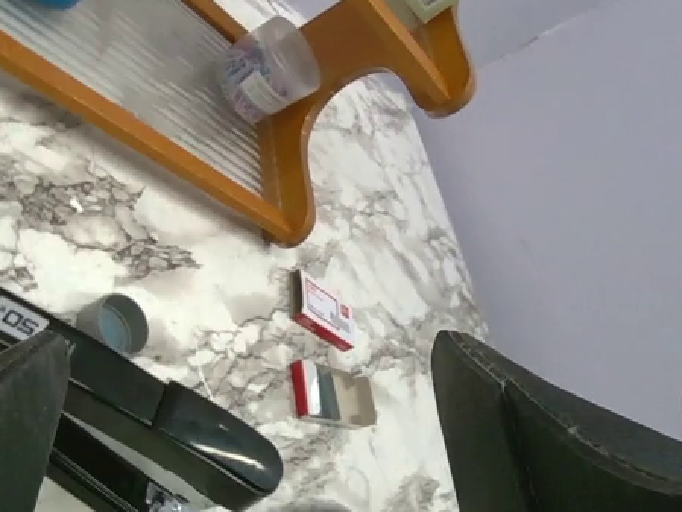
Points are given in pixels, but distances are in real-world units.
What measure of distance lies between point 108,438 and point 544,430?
8.70 inches

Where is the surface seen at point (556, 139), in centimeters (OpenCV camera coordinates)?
(28.6, -15.6, 90.9)

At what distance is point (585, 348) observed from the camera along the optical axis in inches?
33.63

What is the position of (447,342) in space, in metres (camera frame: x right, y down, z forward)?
(0.022, 0.019, 0.144)

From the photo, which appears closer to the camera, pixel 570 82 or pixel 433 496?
pixel 433 496

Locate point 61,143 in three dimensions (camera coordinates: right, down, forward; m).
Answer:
(-0.149, -0.060, 0.339)

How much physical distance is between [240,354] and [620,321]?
0.596 m

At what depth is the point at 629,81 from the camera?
874mm

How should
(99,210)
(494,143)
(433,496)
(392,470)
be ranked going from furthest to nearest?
(494,143), (433,496), (392,470), (99,210)

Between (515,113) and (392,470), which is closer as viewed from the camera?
(392,470)

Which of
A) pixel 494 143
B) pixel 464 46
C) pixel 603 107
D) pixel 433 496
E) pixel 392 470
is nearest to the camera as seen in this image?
pixel 464 46

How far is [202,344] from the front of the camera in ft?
1.234

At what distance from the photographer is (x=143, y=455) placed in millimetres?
258

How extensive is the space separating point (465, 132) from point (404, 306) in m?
0.403

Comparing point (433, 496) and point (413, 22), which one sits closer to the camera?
point (413, 22)

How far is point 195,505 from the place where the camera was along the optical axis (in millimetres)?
287

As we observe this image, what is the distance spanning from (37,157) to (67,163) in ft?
0.063

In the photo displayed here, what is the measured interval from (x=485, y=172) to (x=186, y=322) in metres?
0.667

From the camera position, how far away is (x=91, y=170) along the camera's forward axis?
13.85 inches

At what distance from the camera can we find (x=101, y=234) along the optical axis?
0.339 metres

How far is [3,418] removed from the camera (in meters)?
0.109

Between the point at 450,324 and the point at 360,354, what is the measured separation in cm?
23.9

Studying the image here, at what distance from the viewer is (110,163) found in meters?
0.366
